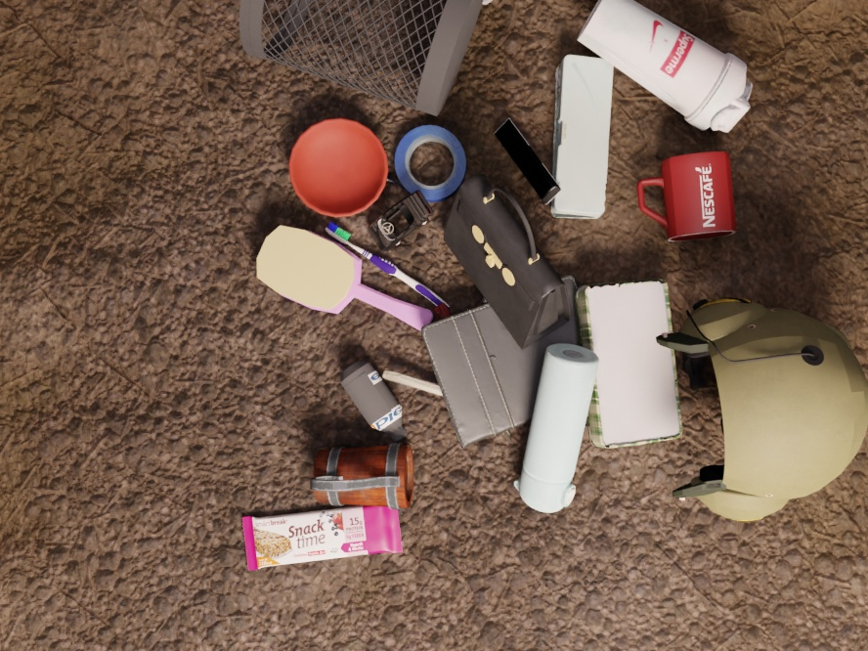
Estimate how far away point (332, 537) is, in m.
1.131
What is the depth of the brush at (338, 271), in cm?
112.2
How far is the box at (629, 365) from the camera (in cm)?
111.8
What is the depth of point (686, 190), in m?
1.075
